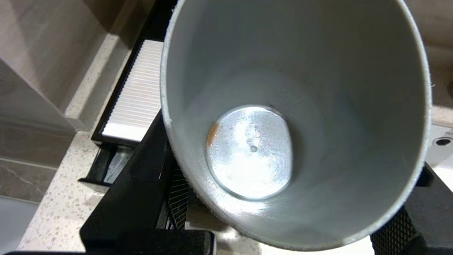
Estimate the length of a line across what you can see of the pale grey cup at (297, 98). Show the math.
True span ≈ 6.7 cm
Opposite edges: (161, 98), (430, 98)
Span in pixels = 430 − 161 = 269 px
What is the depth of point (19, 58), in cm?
26.8
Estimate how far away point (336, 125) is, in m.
0.119
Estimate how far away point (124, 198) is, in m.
0.073
